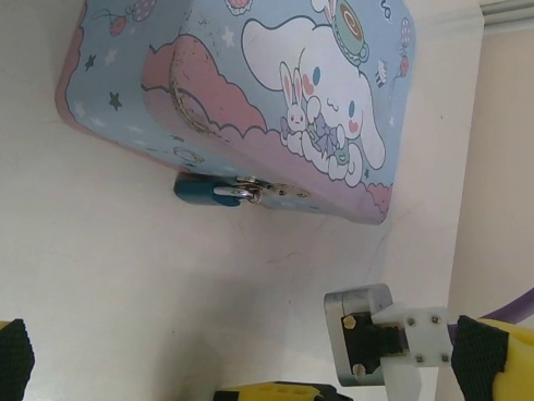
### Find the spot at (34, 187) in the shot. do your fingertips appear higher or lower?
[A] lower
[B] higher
A

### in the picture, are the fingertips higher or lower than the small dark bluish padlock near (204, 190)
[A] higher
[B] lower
B

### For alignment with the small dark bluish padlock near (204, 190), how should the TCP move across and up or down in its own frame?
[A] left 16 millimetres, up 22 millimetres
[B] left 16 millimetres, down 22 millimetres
B

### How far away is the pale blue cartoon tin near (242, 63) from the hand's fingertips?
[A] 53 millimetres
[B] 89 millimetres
B

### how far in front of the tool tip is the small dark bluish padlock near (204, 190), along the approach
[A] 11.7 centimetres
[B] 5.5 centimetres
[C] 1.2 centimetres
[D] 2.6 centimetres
A

